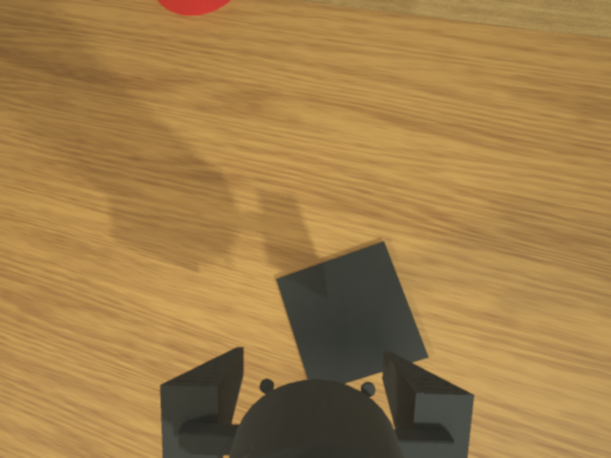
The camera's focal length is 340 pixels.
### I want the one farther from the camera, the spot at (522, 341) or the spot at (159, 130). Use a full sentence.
When the spot at (522, 341) and the spot at (159, 130) are compared by camera distance, the farther is the spot at (159, 130).

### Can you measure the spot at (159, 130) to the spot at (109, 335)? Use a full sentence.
distance from the spot at (159, 130) to the spot at (109, 335) is roughly 15.7 centimetres

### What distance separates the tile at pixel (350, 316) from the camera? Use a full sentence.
The tile at pixel (350, 316) sits 21.8 centimetres from the camera.

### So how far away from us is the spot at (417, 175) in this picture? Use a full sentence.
The spot at (417, 175) sits 22.7 centimetres from the camera.

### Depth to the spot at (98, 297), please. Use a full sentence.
Looking through the camera, the spot at (98, 297) is about 24.9 centimetres away.

